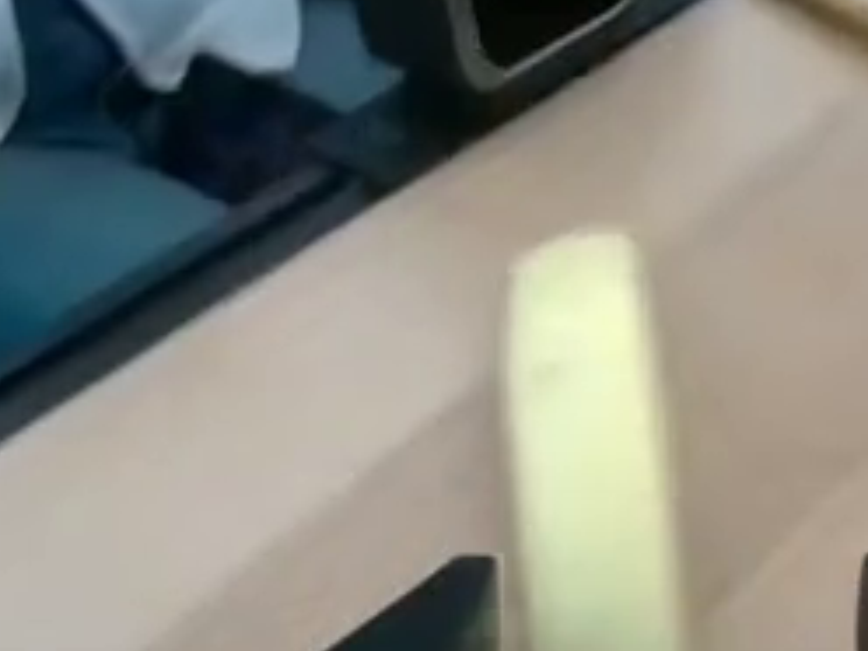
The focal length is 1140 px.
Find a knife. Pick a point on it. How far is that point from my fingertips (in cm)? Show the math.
Where the fingertips would meet: pixel (677, 601), depth ~ 10.9 cm
Knife: pixel (607, 610), depth ~ 12.3 cm
Ahead = object depth - fingertip depth = 12.3 - 10.9 = 1.4 cm
Right of the fingertips ~ -0.6 cm
Down from the fingertips ~ 0.3 cm
Straight-line distance = sqrt(ahead**2 + right**2 + down**2) = sqrt(1.4**2 + (-0.6)**2 + 0.3**2) = 1.6 cm
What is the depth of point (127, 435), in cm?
15.7
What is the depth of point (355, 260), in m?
0.18
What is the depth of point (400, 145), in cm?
19.8
